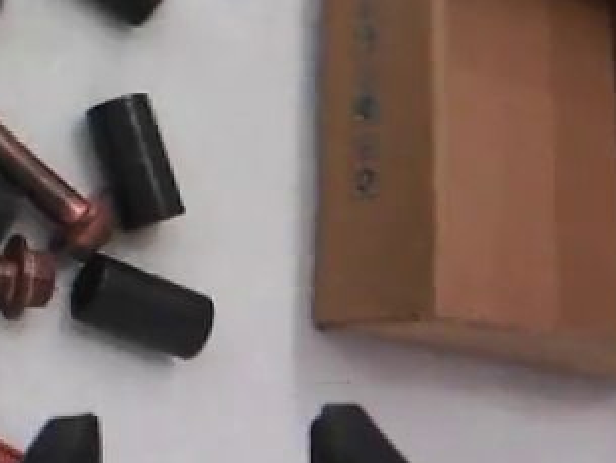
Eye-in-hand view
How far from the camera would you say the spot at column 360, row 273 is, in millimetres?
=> 264
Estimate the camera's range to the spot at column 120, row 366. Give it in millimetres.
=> 242
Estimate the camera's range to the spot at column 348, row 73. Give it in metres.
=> 0.277
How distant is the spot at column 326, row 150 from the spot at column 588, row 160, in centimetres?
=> 11.7
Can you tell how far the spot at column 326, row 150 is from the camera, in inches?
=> 11.1
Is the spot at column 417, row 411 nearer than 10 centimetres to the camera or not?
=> nope
